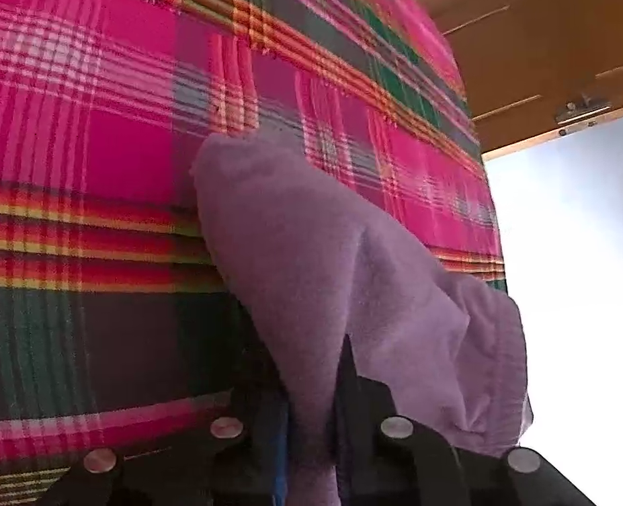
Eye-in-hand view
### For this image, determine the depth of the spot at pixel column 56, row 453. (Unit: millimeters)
Maybe 89 millimeters.

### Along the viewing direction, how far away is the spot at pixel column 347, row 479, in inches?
It's roughly 2.8 inches from the lens.

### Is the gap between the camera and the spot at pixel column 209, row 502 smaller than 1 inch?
no

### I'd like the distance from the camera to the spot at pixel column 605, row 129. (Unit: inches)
45.7 inches, roughly.

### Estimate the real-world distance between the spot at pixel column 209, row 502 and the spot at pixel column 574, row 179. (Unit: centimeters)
Looks like 153.9 centimeters.

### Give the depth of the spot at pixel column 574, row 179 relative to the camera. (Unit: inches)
Roughly 48.5 inches.

